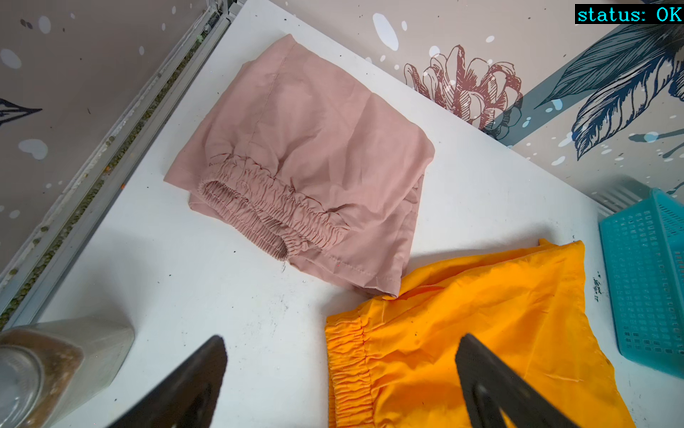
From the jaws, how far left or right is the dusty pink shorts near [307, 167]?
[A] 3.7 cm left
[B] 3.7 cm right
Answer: A
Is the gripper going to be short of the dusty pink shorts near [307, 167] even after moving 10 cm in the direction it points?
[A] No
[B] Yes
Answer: B
